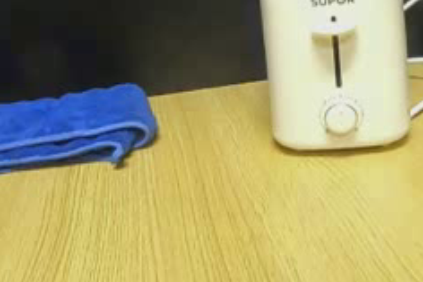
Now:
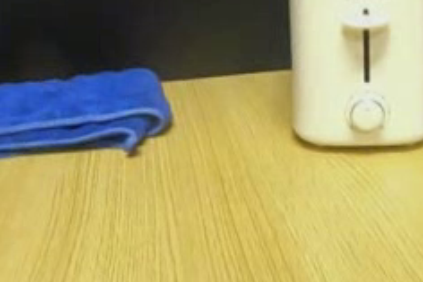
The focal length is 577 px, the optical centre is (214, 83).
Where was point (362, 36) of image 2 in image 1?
[332, 43]
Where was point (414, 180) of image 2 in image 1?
[390, 180]
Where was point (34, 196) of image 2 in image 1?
[26, 209]
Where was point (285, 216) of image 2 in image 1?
[263, 218]
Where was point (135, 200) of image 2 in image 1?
[121, 209]
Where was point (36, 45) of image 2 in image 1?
[26, 65]
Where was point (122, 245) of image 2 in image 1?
[108, 251]
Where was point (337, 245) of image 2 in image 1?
[311, 243]
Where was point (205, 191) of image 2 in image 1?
[187, 198]
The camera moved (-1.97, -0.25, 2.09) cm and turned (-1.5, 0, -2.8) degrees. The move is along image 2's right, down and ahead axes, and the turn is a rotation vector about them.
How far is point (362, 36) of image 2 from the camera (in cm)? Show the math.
Match in image 1: (332, 43)
Lens distortion: too large to triangulate
Estimated depth ≈ 47.3 cm
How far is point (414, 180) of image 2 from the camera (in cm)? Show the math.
Match in image 1: (390, 180)
Lens distortion: too large to triangulate
Estimated depth ≈ 42.9 cm
